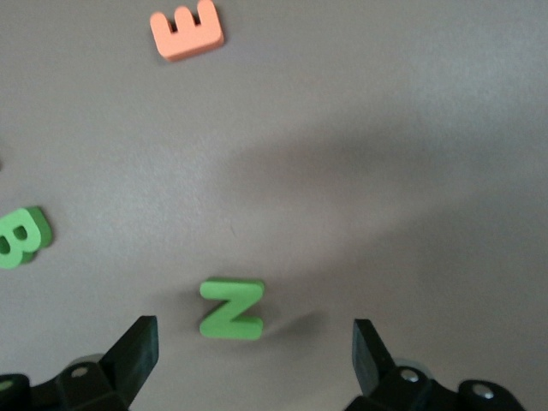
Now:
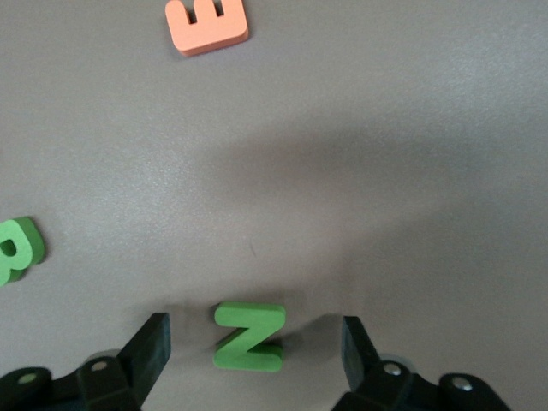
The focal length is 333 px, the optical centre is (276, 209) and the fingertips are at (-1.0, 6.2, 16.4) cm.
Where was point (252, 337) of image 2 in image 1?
[233, 309]
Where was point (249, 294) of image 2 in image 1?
[232, 271]
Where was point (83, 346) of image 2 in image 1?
[86, 320]
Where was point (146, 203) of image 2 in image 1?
[139, 192]
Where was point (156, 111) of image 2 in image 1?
[145, 110]
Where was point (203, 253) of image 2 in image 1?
[190, 234]
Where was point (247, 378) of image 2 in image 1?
[231, 346]
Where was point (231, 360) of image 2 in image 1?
[215, 329]
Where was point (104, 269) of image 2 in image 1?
[104, 251]
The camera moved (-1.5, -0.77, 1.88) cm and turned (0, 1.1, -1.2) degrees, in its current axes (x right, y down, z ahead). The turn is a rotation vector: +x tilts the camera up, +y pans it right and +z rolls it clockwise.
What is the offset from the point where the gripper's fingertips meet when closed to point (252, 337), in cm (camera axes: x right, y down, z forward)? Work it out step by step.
In image 1: (233, 309)
Lens distortion: small
Corrected for the turn = (233, 309) rotated by (0, -1.1, 1.2) degrees = (224, 308)
Parallax in y = 308 - 337 = -29 px
Pixels from centre = 308 - 209 = 99 px
Depth = (focal length × move down - pixels from centre × move ahead) / parallax = (333 × (-0.77) - 99 × 1.88) / (-29) = (-256.41 - 186.12) / (-29) = -442.53 / (-29) = 15.3 cm
Right of the camera = (x - centre x) × depth / focal length = (252 - 276) × 15.3 / 333 = -1.1 cm
Down from the camera = (y - centre y) × depth / focal length = (337 - 209) × 15.3 / 333 = 5.9 cm
From the fingertips = (right, down, depth) - fingertips = (-1.1, 5.9, 15.3) - (-1.0, 6.2, 16.4) = (-0.1, -0.3, -1.1) cm
Between the fingers? yes
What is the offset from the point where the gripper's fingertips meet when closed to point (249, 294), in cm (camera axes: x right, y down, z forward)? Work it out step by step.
In image 1: (232, 271)
Lens distortion: small
Corrected for the turn = (232, 271) rotated by (0, -1.1, 1.2) degrees = (224, 270)
Parallax in x = 224 - 249 = -25 px
Pixels from centre = 224 - 276 = -52 px
Depth = (focal length × move right - pixels from centre × move ahead) / parallax = (333 × (-1.5) - (-52) × 1.88) / (-25) = (-499.5 - (-97.76)) / (-25) = -401.74 / (-25) = 16.1 cm
Right of the camera = (x - centre x) × depth / focal length = (249 - 276) × 16.1 / 333 = -1.3 cm
Down from the camera = (y - centre y) × depth / focal length = (294 - 209) × 16.1 / 333 = 4.1 cm
From the fingertips = (right, down, depth) - fingertips = (-1.3, 4.1, 16.1) - (-1.0, 6.2, 16.4) = (-0.3, -2.1, -0.3) cm
Between the fingers? no
